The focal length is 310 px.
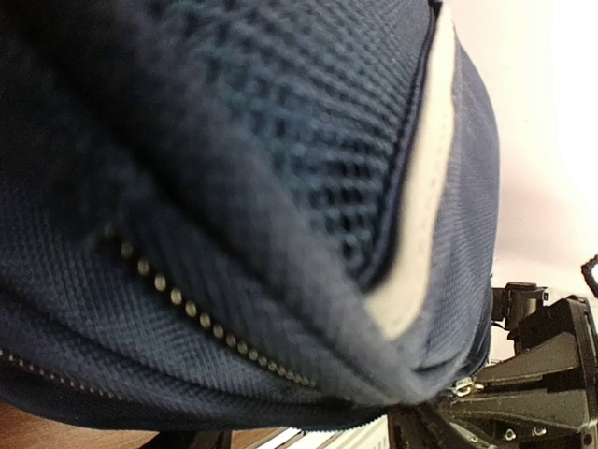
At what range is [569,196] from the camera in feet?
1.734

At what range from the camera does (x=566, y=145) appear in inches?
20.31

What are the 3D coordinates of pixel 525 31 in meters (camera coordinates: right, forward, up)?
(0.528, 0.523, 0.487)

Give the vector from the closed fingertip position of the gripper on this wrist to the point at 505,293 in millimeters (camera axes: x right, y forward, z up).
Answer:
(348, 377, -51)

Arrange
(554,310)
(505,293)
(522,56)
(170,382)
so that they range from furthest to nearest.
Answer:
1. (522,56)
2. (505,293)
3. (554,310)
4. (170,382)

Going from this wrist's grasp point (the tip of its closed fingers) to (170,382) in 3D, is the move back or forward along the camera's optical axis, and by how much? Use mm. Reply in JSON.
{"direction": "back", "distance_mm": 42}

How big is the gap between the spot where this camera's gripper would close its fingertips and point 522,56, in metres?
0.833

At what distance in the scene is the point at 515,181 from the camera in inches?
24.28

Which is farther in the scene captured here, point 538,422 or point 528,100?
point 528,100

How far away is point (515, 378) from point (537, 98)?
72.5 centimetres

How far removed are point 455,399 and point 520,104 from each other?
75.8cm

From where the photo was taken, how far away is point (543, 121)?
546 mm

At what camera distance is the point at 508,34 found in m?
0.555

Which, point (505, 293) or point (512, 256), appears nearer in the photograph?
point (505, 293)

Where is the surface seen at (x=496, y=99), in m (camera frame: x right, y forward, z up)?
(0.457, 0.616, 0.322)

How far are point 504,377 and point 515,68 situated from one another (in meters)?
0.765

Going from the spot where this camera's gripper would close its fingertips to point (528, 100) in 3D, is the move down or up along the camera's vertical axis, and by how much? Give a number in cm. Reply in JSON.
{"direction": "up", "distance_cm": 36.2}

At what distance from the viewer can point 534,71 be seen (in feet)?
1.752

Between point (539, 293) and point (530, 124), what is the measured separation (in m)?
0.407

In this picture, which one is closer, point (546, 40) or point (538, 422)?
point (538, 422)

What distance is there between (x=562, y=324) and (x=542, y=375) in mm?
41

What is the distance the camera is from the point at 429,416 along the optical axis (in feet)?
0.240

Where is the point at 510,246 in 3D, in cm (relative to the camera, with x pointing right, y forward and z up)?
(48.6, 64.3, -3.0)

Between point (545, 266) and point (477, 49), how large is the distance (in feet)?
1.821

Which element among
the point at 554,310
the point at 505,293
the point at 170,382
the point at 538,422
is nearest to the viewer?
the point at 170,382

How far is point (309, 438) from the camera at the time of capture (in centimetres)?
22.7

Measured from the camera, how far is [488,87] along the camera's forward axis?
625 mm
